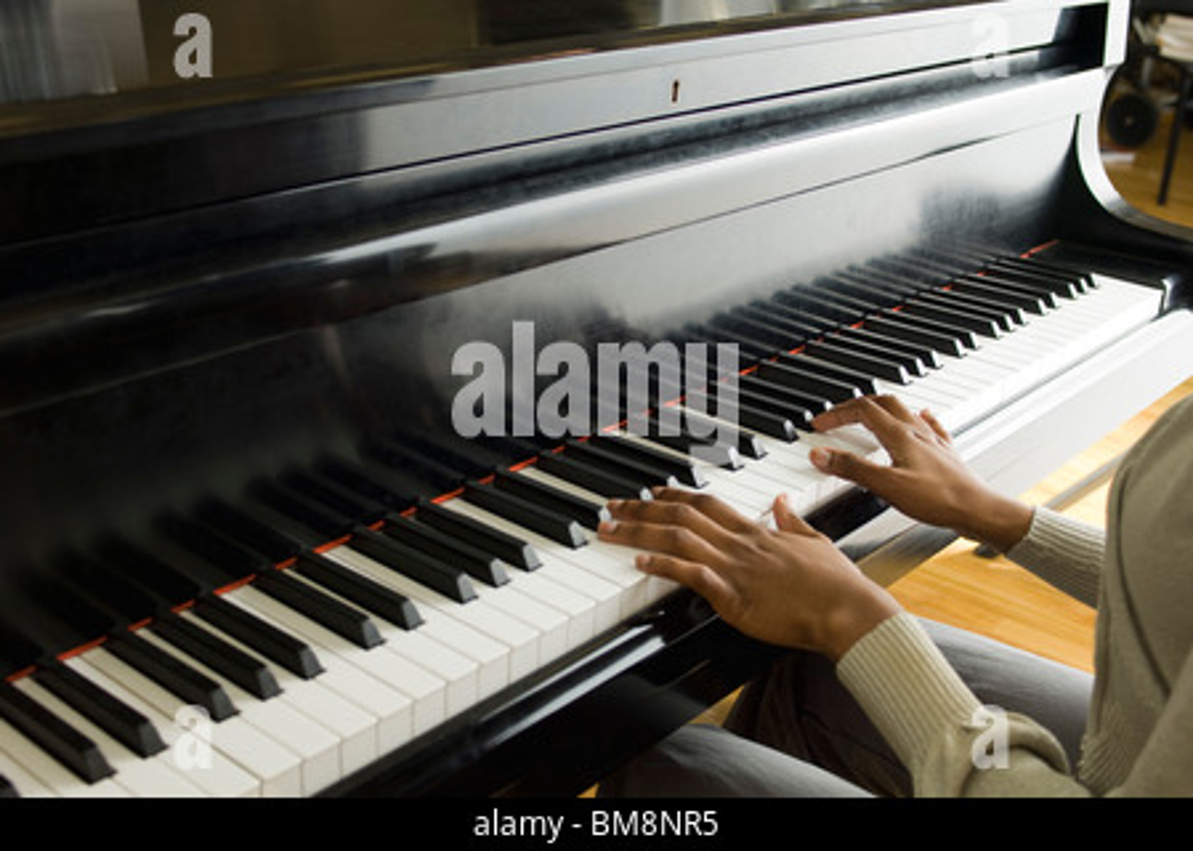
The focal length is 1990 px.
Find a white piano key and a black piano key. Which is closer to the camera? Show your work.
White piano key: pixel (583, 559), depth: about 117.3 cm
Black piano key: pixel (102, 708), depth: about 101.0 cm
Compare the depths: 101.0 < 117.3
Answer: black piano key
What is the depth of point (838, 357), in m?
1.486
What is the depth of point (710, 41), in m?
1.298
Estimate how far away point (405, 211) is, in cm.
114.7
